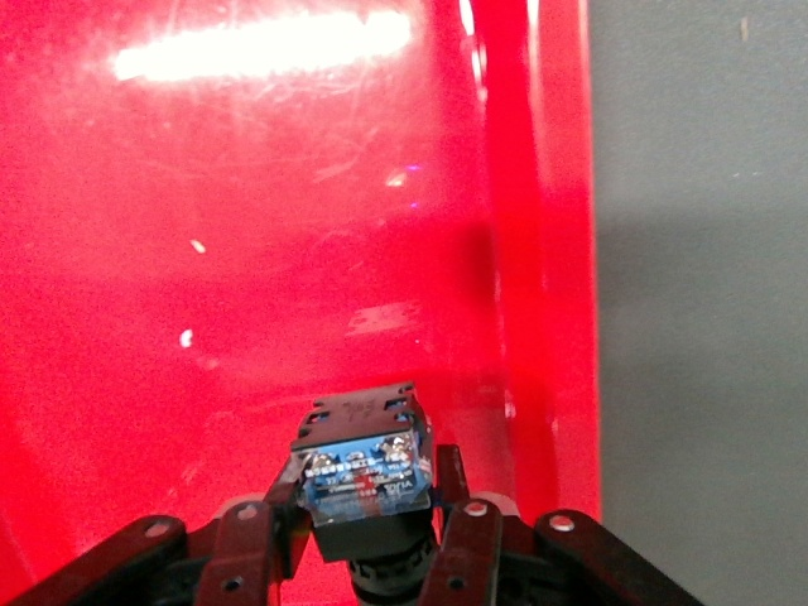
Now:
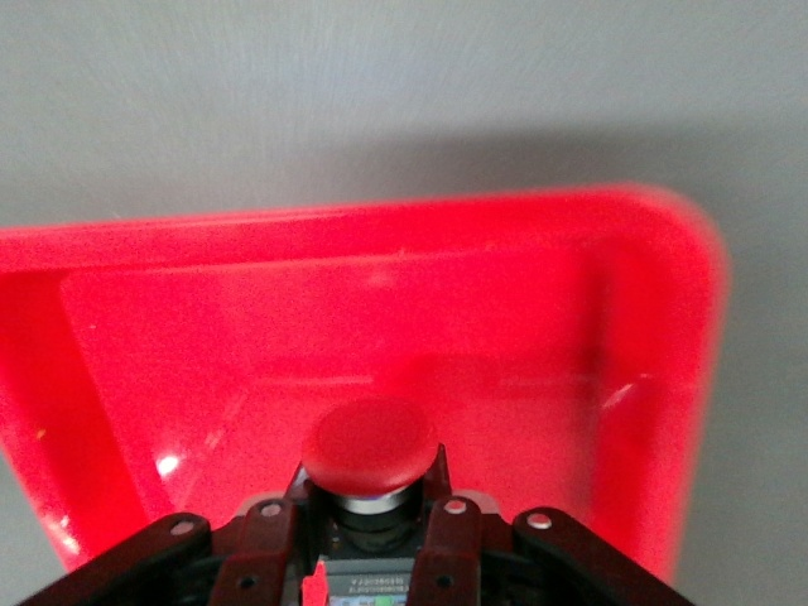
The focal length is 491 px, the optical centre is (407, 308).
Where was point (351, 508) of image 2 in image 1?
moved
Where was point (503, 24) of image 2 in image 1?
out of view
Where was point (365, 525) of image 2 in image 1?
moved
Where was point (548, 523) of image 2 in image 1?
on the gripper
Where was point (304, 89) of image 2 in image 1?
out of view
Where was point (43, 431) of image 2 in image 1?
out of view
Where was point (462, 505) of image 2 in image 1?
on the gripper
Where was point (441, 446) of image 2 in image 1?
on the gripper
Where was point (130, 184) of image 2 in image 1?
out of view
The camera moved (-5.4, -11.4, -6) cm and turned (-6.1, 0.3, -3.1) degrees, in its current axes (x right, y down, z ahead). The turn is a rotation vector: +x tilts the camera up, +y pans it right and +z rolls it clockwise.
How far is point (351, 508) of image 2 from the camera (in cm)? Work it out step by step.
Match in image 1: it moved, so can't triangulate
Depth ≈ 12.8 cm
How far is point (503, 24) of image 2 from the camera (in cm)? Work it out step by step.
Match in image 1: out of view, so can't triangulate
Depth ≈ 14.9 cm
